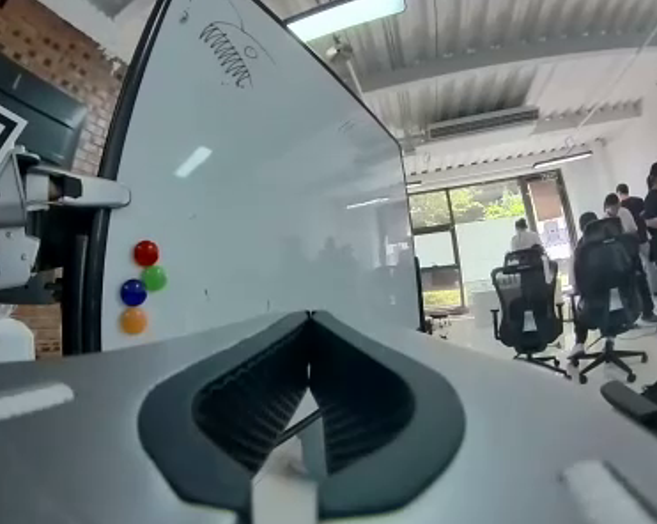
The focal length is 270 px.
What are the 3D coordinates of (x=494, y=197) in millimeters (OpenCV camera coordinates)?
(2508, -849, 3586)

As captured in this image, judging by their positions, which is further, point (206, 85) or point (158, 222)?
point (206, 85)

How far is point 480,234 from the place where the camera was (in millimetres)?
3728

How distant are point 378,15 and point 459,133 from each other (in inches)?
71.55

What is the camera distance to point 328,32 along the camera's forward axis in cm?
107.6

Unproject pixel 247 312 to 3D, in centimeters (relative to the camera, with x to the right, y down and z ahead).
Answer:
(-11.3, 7.4, 37.8)

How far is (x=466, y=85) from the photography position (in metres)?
1.956

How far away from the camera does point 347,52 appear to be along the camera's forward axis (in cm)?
129.9

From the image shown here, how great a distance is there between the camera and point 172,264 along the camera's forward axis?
286 mm

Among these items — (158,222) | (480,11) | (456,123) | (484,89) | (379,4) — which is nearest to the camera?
(158,222)

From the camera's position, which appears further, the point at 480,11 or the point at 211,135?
the point at 480,11

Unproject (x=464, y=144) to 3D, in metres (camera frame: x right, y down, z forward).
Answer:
(1.533, -1.225, 2.573)

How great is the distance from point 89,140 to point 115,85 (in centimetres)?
38.6

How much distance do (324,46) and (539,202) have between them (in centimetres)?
383.6

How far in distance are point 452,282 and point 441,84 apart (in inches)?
112.43

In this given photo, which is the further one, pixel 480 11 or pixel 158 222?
pixel 480 11

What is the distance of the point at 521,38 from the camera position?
134.2 centimetres

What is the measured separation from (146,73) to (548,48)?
2.653 meters

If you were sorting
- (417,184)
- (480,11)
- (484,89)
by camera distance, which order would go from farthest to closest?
(417,184) > (484,89) > (480,11)

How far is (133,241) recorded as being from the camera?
0.246 metres

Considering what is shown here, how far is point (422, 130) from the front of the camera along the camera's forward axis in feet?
9.040

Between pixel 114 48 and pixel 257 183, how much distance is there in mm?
1675

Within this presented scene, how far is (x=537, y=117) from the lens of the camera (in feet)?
6.688
